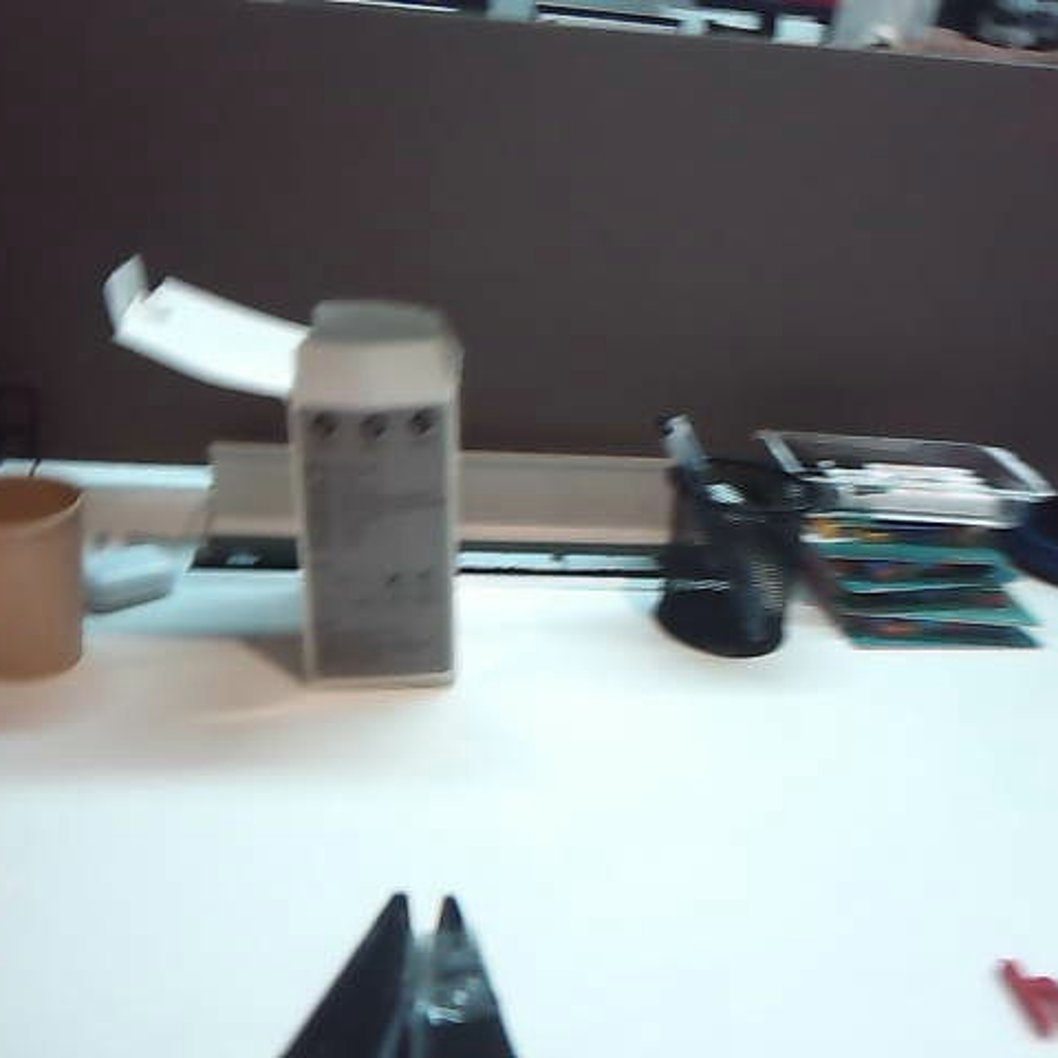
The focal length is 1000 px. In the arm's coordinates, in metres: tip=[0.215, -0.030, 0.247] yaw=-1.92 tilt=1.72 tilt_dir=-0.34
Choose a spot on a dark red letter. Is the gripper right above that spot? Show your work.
Dark red letter: pixel (1043, 999)
Going straight down, the gripper lands: below the image
Gap right in the image ≈ 0.212 m
Gap up in the image ≈ 0.217 m
Image right, in the arm's axes = (cos(yaw), sin(yaw)) = (cos(-1.92), sin(-1.92)) = (-0.342, -0.940)
Image up, in the arm's axes = (-sin(yaw), cos(yaw)) = (0.940, -0.342)
Move = gap right * image right + gap up * image up = 0.212 * (-0.342, -0.940) + 0.217 * (0.940, -0.342) = (0.131, -0.273) m
Goal = tip + move = (0.215, -0.030) + (0.131, -0.273) = (0.346, -0.303) m
Length of the move = sqrt(0.131^2 + (-0.273)^2) = 0.303 m
Lined up (within 0.02 m)? 0.303 >= 0.02, so no
